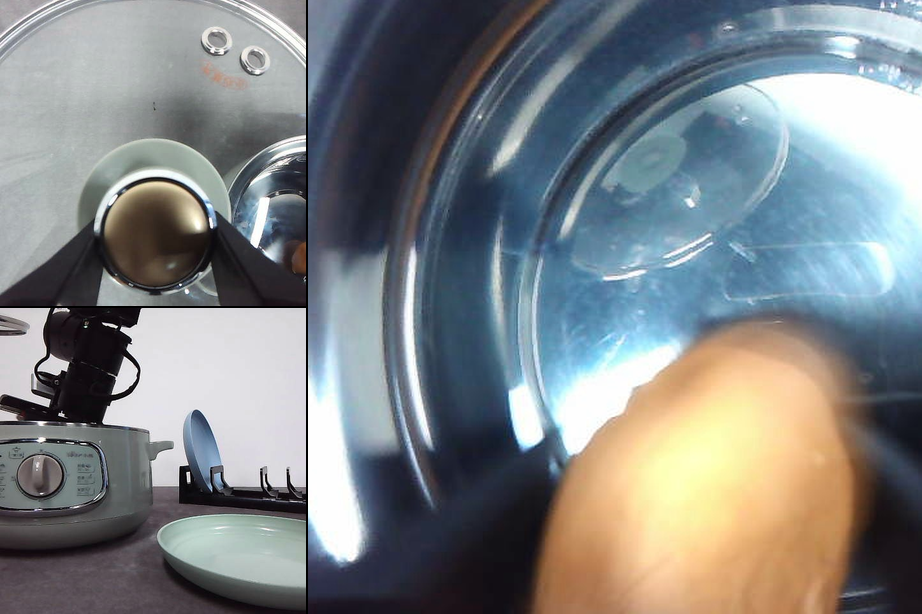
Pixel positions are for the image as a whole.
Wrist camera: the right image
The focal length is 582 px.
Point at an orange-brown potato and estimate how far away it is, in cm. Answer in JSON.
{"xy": [692, 509], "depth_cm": 8.1}
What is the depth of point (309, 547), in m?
0.12
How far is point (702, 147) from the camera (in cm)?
15.0
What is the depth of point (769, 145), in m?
0.15
